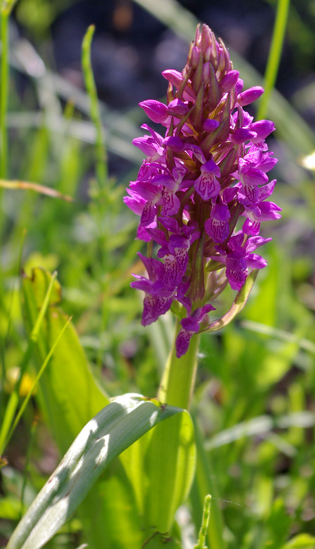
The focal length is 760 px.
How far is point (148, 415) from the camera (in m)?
0.160
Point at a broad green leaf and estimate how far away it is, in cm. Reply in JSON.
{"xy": [63, 366], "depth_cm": 18.6}
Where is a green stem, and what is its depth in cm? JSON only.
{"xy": [179, 374], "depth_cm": 18.1}
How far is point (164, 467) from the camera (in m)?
0.180
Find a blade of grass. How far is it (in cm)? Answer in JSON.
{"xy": [95, 109], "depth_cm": 22.6}
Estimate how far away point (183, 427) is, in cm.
17.3
